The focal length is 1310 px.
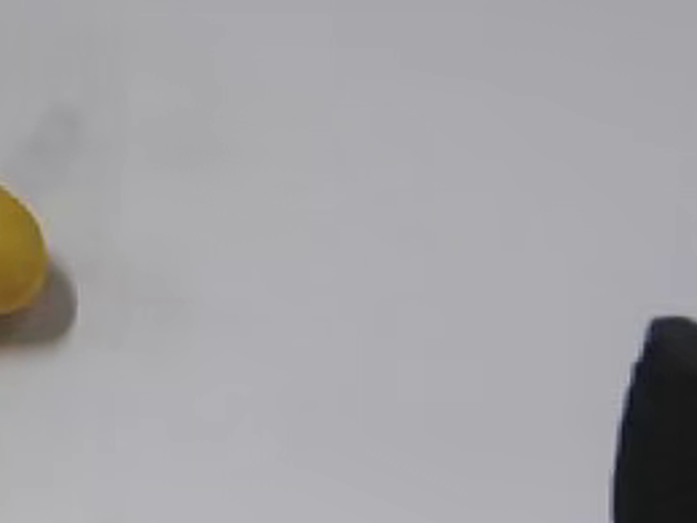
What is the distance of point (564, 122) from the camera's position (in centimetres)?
49.0

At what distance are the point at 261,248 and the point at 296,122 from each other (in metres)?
0.060

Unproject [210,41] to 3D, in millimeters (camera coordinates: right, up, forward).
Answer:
(-55, 88, 520)

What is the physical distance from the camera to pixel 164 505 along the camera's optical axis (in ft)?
1.299

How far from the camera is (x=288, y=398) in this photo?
41.9 centimetres

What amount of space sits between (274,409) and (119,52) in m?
0.179

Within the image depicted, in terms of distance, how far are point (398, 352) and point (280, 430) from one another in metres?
0.047

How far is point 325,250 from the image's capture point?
456 millimetres

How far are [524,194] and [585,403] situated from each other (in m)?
0.086

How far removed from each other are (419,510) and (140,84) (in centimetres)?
20.7

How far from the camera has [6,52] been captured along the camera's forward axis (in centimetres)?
52.1

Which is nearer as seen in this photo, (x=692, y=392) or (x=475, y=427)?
(x=692, y=392)

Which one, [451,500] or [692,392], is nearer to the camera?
[692,392]

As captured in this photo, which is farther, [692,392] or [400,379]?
[400,379]

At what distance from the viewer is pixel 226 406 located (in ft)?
1.368

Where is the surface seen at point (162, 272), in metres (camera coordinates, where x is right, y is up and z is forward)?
(-0.064, -0.004, 0.451)

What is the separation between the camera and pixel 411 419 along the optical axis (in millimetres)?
415

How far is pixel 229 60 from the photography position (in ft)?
1.683

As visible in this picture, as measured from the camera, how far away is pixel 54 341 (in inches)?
16.95

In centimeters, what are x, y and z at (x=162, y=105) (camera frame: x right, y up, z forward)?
(-7.2, 6.0, 50.0)

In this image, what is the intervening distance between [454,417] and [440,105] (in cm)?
13.4
